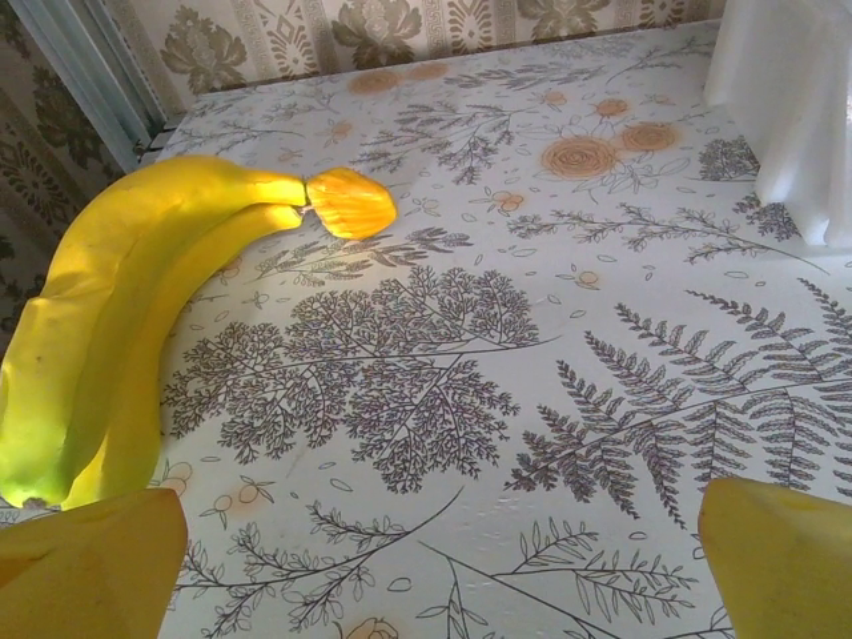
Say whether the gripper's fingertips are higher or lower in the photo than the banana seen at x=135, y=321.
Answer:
lower
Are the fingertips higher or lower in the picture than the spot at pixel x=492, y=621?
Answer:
higher
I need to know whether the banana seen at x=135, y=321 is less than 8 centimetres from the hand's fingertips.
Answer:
no
